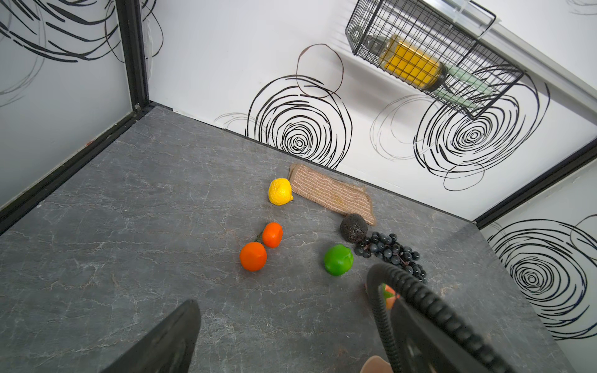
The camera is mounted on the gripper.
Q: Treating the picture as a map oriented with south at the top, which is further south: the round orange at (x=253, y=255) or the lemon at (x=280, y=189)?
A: the lemon
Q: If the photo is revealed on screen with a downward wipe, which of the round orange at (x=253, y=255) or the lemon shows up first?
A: the lemon
